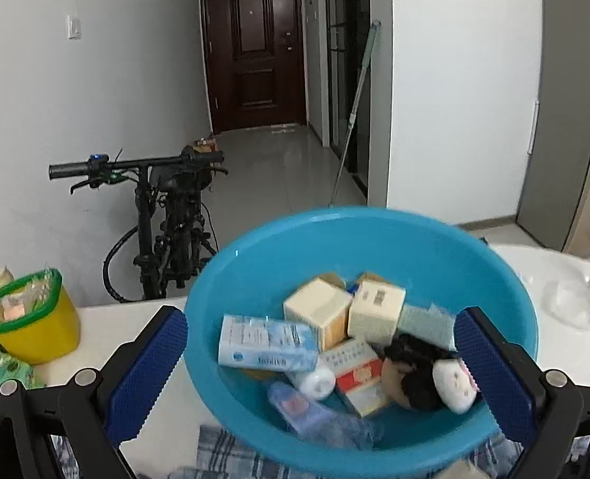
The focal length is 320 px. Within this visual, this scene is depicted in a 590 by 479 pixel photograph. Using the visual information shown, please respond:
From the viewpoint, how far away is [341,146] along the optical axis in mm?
2859

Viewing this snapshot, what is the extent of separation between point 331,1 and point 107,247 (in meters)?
2.661

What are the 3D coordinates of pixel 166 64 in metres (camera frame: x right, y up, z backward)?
(-0.961, 1.237, -1.958)

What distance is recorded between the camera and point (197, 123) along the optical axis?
309.4 cm

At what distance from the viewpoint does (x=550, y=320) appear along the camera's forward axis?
337 millimetres

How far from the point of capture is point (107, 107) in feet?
3.776

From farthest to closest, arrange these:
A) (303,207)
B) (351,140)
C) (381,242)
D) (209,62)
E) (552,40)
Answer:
(209,62) → (351,140) → (303,207) → (552,40) → (381,242)

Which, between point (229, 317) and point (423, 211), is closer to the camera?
point (229, 317)

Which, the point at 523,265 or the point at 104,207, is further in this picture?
the point at 104,207

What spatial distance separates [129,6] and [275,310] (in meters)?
1.756

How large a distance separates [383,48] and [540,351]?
1.419m

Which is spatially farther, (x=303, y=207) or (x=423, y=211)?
(x=303, y=207)

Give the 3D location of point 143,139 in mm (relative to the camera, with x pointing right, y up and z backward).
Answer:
(-865, 546, -1620)

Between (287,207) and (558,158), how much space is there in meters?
1.772

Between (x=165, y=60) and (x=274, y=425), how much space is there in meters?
2.378

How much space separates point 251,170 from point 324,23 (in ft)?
5.180

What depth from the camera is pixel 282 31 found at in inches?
129.02

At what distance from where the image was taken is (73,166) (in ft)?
1.964

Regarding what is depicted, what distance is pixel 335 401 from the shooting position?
0.963 feet

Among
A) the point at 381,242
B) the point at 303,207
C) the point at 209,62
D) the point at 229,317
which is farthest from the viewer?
the point at 209,62

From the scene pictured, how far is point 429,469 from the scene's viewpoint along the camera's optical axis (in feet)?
0.522

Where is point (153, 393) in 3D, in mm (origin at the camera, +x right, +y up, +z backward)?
(-44, -48, -84)

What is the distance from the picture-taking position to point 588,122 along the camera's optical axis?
989 mm
